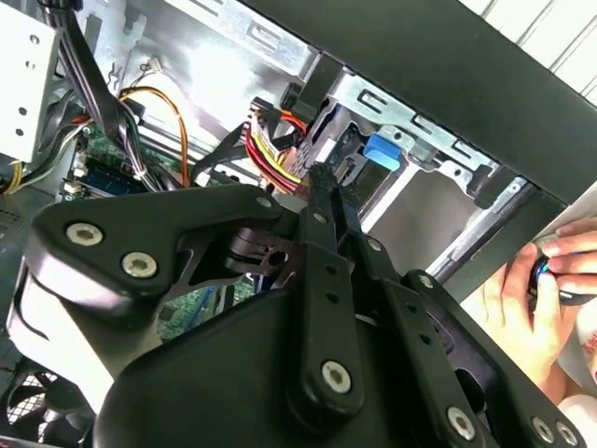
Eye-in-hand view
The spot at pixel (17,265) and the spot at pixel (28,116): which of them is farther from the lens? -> spot at pixel (17,265)
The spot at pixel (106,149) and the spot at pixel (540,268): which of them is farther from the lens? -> spot at pixel (540,268)
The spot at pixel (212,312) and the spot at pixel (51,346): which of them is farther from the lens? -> spot at pixel (212,312)
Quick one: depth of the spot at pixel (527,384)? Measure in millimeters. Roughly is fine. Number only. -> 90
